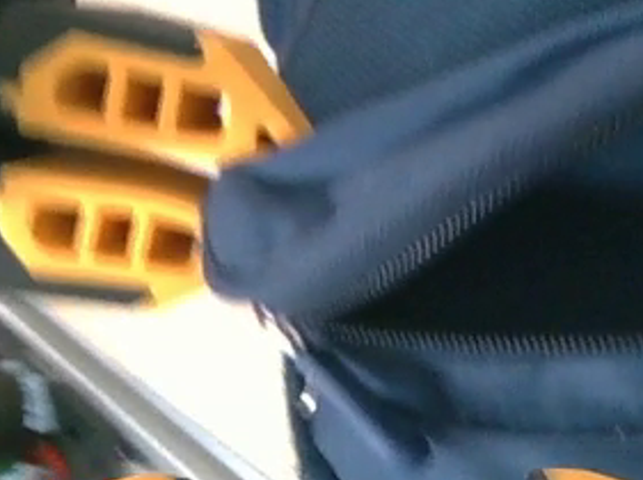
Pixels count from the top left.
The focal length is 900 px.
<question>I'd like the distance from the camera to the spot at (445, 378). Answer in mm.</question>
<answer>Somewhere near 158 millimeters.</answer>
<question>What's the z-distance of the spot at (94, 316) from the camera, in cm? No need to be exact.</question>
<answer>Somewhere near 52 centimeters.</answer>
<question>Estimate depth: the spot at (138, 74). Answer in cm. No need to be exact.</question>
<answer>18 centimeters from the camera.</answer>
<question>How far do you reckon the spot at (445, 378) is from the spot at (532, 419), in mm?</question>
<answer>~16 millimeters</answer>
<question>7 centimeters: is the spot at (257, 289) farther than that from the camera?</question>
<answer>Yes.</answer>
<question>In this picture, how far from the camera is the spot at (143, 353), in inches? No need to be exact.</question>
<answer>Depth: 19 inches.</answer>
